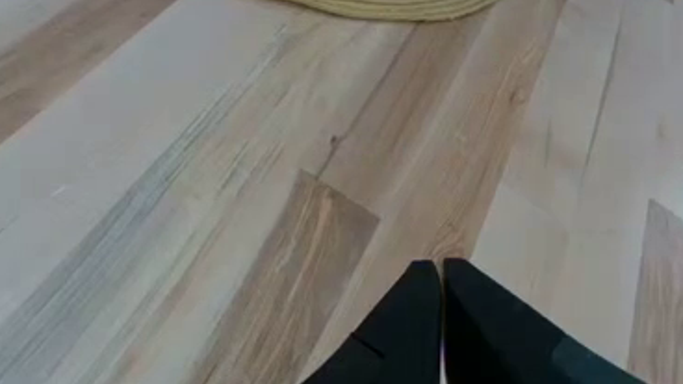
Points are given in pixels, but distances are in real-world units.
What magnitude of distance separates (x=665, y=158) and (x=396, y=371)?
1.165ft

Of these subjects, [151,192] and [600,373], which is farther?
[151,192]

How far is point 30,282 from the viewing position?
0.655 ft

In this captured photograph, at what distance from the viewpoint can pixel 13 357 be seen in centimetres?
18.7

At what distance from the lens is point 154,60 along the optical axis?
0.261 m

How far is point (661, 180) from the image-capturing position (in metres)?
0.345

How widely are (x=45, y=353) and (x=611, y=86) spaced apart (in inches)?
13.60

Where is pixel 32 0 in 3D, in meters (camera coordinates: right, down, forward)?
(-0.127, -0.079, 0.253)

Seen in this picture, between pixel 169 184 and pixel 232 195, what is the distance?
0.95 inches

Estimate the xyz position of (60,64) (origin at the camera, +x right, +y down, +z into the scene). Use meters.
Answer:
(-0.111, -0.051, 0.244)

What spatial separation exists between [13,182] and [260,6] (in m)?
0.143

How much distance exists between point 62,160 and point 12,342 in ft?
0.219

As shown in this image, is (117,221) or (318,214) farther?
(318,214)

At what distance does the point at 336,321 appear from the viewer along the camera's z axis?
0.229 m

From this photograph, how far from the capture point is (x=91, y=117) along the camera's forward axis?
237 mm

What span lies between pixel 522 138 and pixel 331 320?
157 mm

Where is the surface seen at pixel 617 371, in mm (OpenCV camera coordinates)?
(30, 20, 64)

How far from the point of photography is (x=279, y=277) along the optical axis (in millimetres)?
230

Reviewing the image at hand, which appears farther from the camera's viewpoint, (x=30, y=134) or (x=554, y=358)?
(x=30, y=134)

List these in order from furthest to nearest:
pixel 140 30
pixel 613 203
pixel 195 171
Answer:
pixel 613 203 > pixel 140 30 > pixel 195 171

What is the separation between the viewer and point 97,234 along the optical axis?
0.705 ft

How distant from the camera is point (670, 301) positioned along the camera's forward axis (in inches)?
11.73

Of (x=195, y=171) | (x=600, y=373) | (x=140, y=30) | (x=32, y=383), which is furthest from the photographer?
(x=140, y=30)
